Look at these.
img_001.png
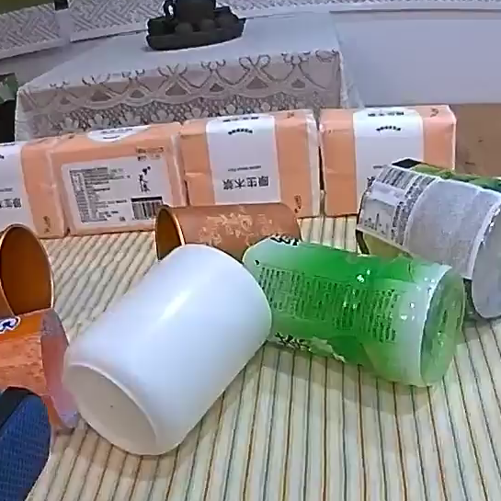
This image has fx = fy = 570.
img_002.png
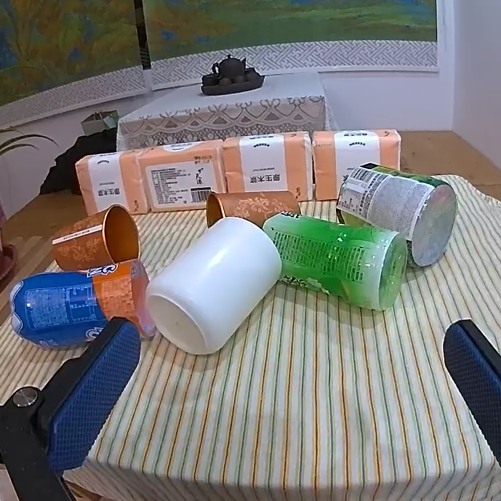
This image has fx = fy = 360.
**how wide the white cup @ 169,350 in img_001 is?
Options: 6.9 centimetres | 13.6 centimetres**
6.9 centimetres

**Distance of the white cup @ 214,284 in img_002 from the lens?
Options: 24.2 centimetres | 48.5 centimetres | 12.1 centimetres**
24.2 centimetres

